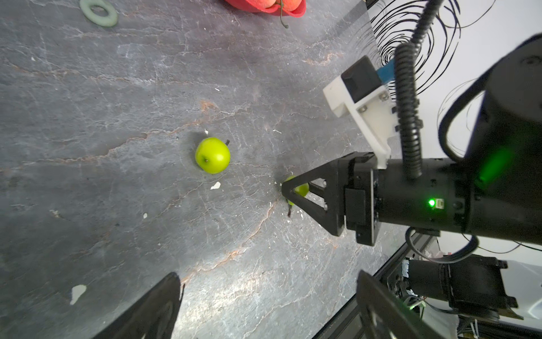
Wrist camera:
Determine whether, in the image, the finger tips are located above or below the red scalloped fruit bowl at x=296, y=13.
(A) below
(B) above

A

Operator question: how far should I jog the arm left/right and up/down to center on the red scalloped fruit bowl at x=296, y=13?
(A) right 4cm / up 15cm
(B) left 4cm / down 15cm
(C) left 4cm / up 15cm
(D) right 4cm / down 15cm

A

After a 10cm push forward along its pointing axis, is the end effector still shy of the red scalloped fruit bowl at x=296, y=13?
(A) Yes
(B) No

A

